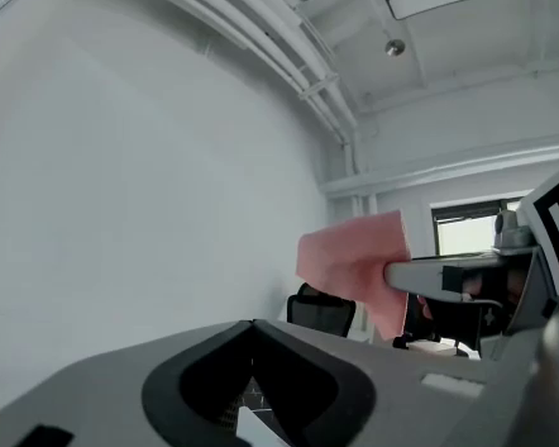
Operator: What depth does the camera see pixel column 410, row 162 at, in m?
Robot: About 1.699 metres.
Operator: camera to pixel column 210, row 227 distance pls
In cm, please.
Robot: About 104.7 centimetres.
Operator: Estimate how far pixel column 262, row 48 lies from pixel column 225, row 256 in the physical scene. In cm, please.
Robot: About 164.0 centimetres.
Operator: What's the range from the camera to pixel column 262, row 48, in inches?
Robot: About 48.5 inches.
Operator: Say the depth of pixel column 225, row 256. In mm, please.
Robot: About 1110 millimetres.
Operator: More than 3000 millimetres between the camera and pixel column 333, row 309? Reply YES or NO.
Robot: NO.
